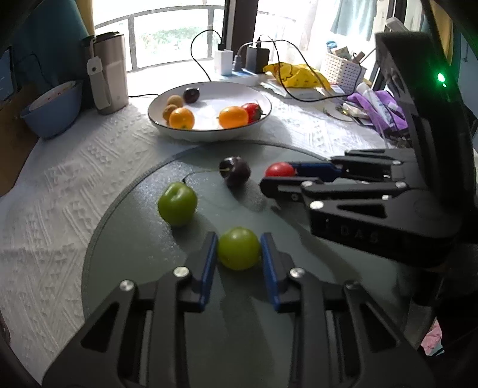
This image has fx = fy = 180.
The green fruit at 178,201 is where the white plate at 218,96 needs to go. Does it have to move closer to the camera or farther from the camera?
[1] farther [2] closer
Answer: [2] closer
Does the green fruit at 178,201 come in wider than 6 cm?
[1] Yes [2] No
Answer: [2] No
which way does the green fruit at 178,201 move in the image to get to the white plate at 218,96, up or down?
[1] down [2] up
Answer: [2] up
